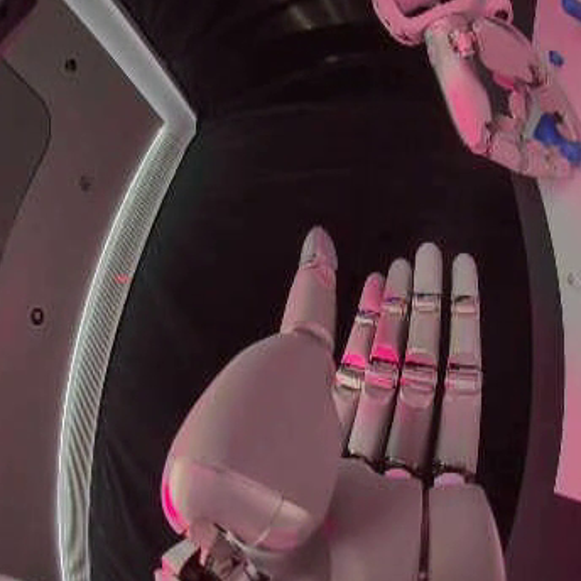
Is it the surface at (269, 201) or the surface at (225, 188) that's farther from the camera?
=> The surface at (225, 188)
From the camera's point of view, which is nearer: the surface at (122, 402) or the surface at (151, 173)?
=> The surface at (122, 402)
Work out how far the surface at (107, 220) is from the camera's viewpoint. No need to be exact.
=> 135 cm
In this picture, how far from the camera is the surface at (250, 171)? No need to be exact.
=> 111 cm
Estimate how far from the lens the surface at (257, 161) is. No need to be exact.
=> 111 cm
